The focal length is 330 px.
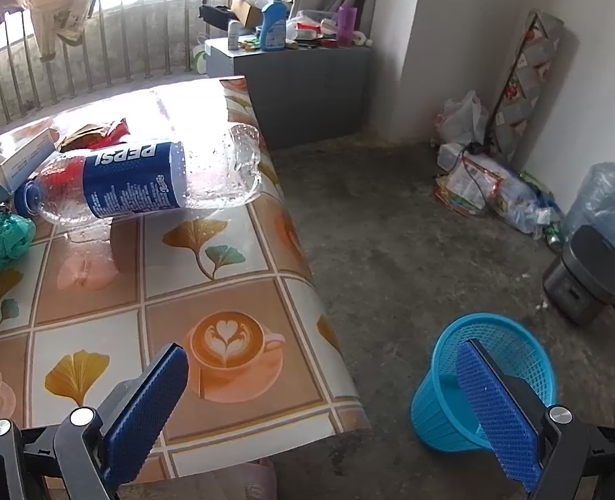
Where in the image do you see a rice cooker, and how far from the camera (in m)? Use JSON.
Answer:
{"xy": [584, 272], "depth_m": 0.679}

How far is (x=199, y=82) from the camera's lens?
1.655ft

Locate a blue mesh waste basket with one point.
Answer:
(441, 409)

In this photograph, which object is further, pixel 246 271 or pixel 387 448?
pixel 387 448

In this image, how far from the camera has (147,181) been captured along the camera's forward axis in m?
0.224

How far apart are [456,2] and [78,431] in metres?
1.483

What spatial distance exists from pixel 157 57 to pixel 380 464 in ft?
8.272

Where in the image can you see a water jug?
[606,197]

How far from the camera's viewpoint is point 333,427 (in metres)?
0.167

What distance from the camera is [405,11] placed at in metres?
0.984

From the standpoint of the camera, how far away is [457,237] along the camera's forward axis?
999 mm

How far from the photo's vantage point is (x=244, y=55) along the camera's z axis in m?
0.917

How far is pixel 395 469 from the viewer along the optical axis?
527mm

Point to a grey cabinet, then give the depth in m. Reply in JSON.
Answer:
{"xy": [307, 88], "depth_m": 1.119}

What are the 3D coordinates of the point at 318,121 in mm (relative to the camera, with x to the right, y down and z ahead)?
(41, -512, 1254)

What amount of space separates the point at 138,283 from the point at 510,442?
238 millimetres

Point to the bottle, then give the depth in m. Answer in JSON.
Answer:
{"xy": [140, 185], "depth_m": 0.224}

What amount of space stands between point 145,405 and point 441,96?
1.511 m

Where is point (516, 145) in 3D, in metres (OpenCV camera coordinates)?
(0.944, -0.482, 1.248)

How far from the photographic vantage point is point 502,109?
1179mm

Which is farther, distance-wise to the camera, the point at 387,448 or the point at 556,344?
the point at 556,344

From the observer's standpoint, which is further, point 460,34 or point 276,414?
point 460,34
